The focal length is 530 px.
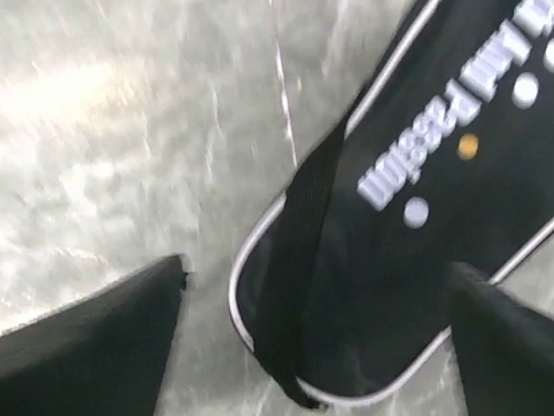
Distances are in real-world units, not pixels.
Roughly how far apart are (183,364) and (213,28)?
16.2 centimetres

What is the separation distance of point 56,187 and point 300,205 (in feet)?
0.36

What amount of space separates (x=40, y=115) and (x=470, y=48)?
0.648 feet

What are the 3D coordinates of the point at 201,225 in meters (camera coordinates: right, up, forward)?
(-0.035, -0.008, 0.257)

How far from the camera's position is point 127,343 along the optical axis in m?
0.11

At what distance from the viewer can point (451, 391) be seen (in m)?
0.28

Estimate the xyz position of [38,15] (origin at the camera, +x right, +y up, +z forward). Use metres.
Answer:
(-0.104, 0.084, 0.240)

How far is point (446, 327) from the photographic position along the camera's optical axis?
9.50 inches

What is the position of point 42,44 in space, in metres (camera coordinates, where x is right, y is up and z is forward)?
(-0.102, 0.072, 0.242)

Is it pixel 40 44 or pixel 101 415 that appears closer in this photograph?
pixel 101 415

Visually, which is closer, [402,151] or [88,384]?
[88,384]

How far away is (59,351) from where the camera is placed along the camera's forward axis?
0.285 feet

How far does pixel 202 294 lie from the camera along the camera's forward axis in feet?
0.85

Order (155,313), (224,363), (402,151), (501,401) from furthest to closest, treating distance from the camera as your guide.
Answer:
(224,363)
(402,151)
(155,313)
(501,401)

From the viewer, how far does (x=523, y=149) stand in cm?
23.7

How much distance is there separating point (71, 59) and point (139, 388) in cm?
17.4

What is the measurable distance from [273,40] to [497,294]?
182mm

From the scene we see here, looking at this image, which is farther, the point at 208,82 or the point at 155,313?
the point at 208,82

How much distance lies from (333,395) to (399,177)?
0.10 m

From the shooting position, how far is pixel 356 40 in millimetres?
260

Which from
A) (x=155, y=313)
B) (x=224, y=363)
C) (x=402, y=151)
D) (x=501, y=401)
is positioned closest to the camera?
(x=501, y=401)

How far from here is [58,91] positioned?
244mm

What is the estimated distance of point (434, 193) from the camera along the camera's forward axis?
0.23m
